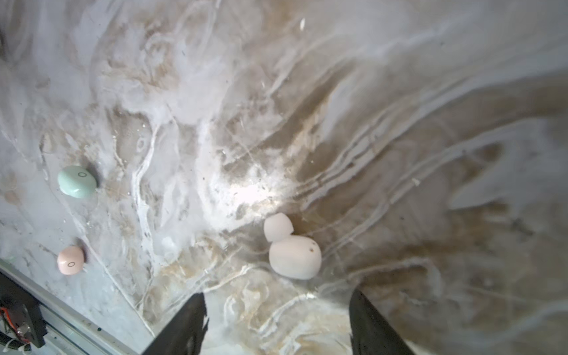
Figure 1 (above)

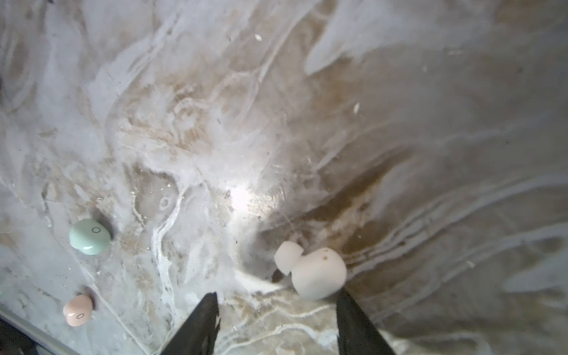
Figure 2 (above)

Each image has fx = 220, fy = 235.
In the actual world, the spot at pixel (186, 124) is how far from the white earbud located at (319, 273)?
8.1 cm
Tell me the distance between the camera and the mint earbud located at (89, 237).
12.3 cm
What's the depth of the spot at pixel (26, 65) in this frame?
11.5 cm
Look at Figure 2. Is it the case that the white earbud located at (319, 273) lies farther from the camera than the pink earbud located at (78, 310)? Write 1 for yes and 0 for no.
0
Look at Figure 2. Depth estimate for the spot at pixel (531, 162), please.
6.4 cm
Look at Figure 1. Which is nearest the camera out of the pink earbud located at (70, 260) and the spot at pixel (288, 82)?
the spot at pixel (288, 82)
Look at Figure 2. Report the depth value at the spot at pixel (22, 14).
10.5 cm
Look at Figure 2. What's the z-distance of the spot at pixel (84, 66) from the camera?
10.3 cm
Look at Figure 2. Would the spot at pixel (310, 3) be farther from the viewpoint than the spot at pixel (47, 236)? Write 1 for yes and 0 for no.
0
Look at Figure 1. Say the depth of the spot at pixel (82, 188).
13.3 cm
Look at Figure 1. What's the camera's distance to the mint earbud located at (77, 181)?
13.2 cm
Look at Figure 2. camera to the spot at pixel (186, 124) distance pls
9.5 cm
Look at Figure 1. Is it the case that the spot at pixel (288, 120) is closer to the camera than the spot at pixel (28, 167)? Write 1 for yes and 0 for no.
1
